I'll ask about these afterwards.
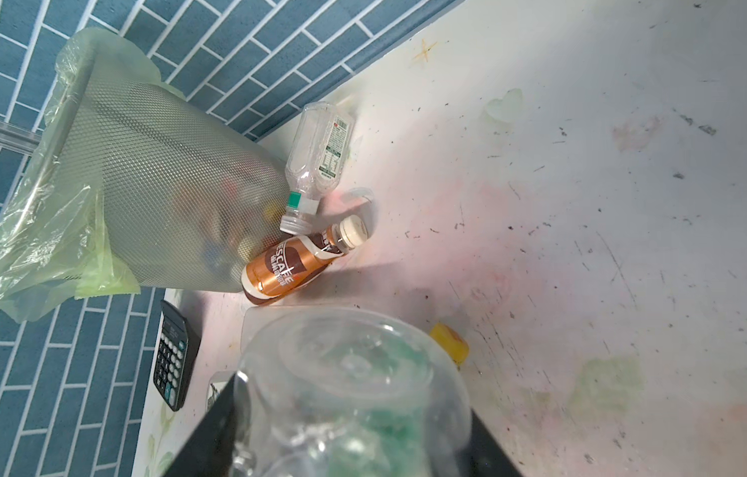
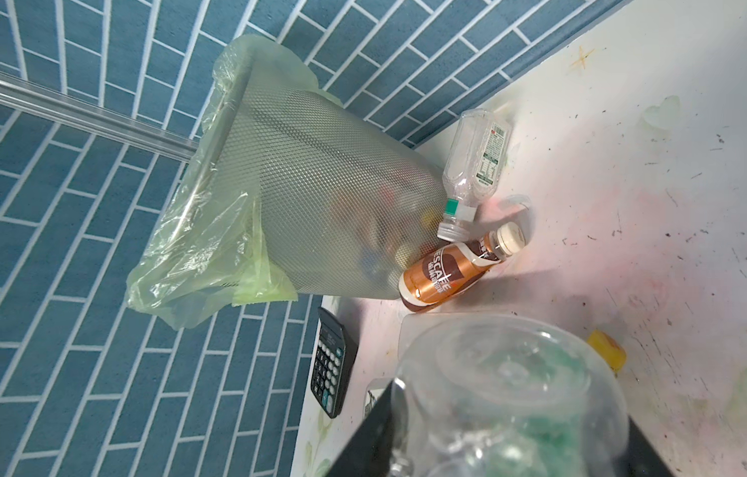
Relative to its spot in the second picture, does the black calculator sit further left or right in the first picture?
left
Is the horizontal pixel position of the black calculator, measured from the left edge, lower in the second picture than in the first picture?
no
